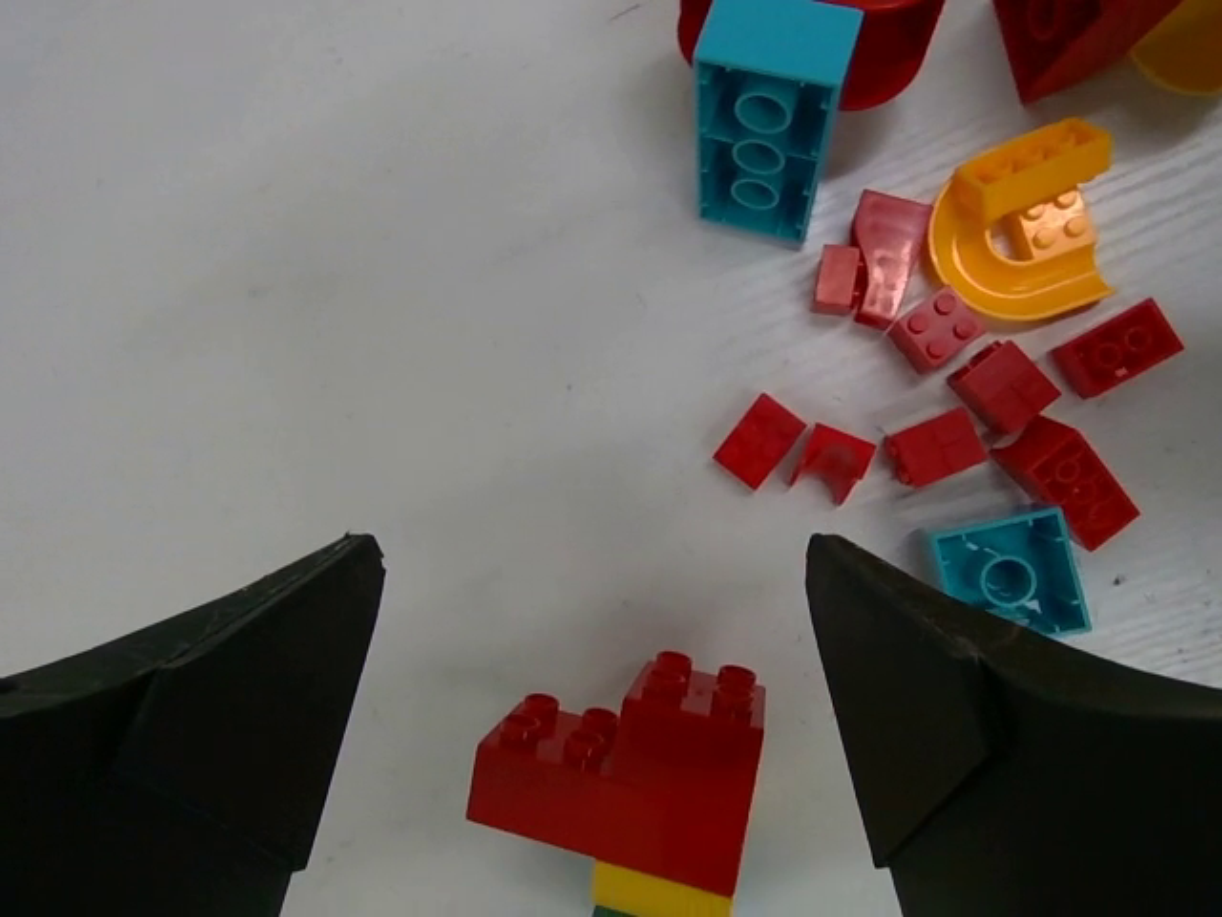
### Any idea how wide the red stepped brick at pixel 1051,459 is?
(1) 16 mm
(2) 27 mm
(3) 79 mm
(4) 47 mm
(1)

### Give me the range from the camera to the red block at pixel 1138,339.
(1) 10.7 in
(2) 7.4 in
(2)

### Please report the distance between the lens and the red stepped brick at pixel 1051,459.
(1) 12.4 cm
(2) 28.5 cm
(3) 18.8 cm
(3)

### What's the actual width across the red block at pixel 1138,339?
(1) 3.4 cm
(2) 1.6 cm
(2)

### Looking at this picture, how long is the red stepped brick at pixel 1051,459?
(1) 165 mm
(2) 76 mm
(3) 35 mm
(3)

